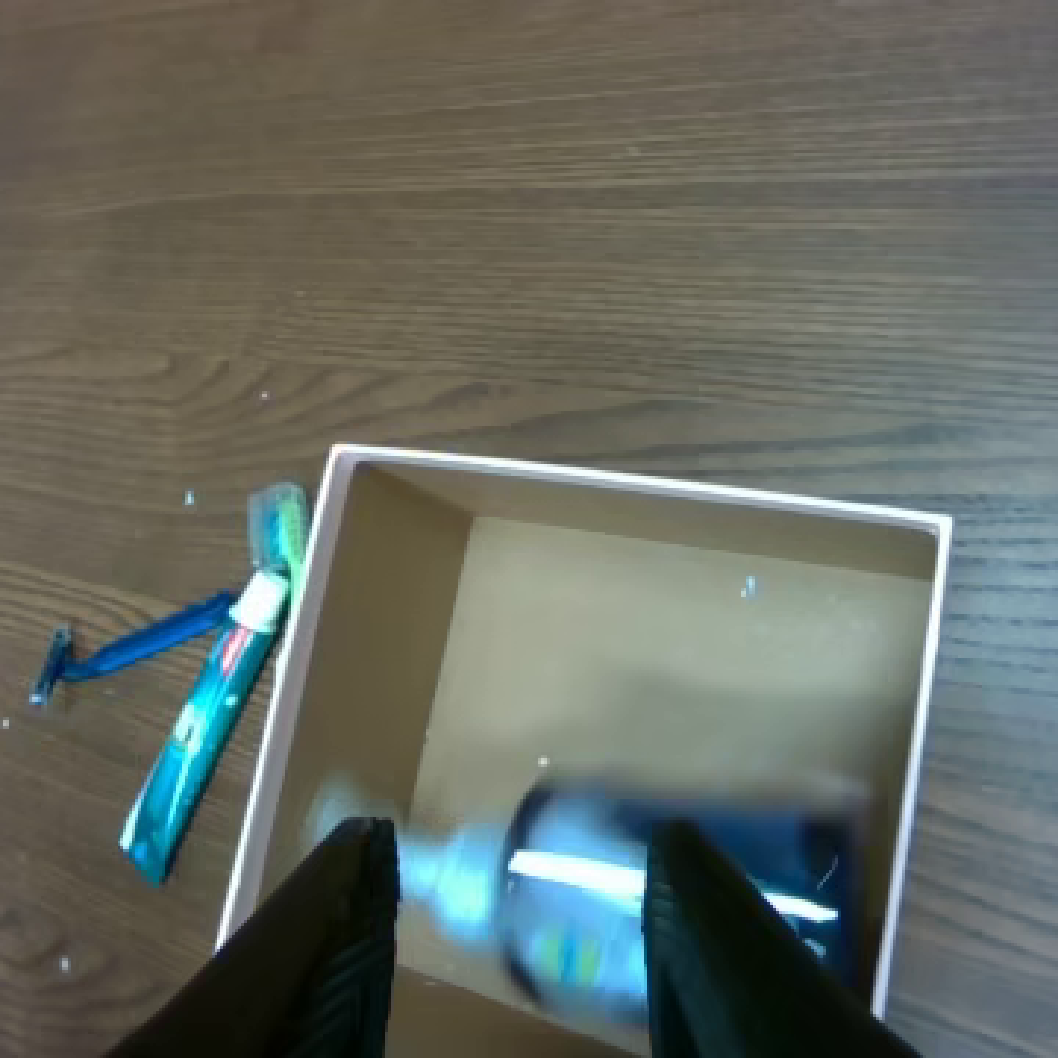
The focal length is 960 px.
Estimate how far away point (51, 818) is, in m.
0.461
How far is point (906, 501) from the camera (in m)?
0.333
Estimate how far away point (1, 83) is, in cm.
60.5
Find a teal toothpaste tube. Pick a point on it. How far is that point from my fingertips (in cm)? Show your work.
Where the fingertips would meet: pixel (500, 875), depth ≈ 9.5 cm
Teal toothpaste tube: pixel (213, 706), depth ≈ 41.5 cm
Forward = object depth − fingertip depth = 41.5 − 9.5 = 32.0 cm
Right of the fingertips ≈ -12.6 cm
Down from the fingertips ≈ 4.4 cm
Total distance = √(forward² + right² + down²) = √(32.0² + (-12.6)² + 4.4²) = 34.7 cm
